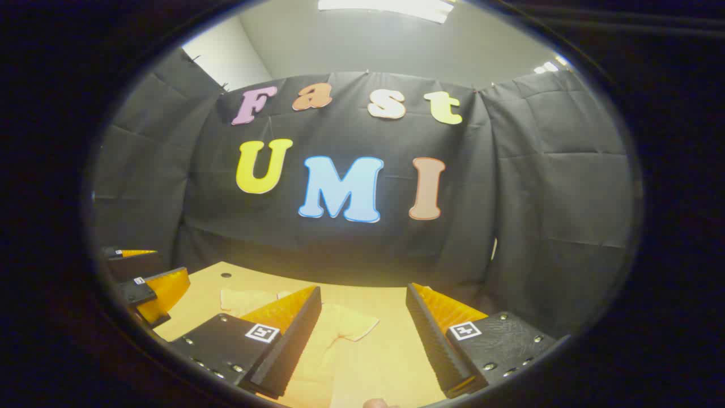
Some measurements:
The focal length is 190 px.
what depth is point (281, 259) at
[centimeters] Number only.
75.8

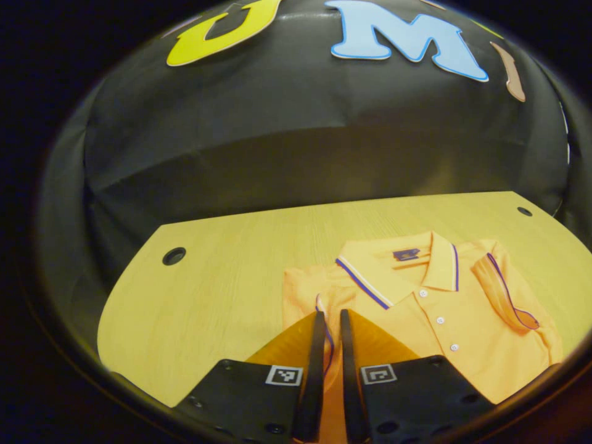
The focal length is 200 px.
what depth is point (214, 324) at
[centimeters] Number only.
19.9

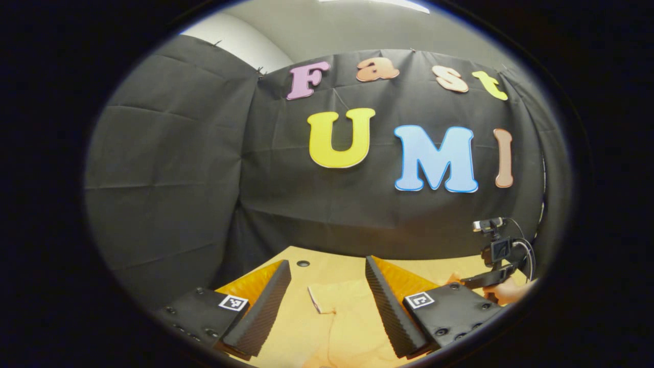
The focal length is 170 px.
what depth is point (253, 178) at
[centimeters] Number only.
56.0

